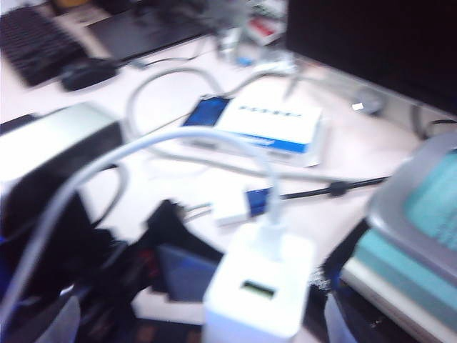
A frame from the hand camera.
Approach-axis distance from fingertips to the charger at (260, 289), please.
I'd say 1.5 centimeters.
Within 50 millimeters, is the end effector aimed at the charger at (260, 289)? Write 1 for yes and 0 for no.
1
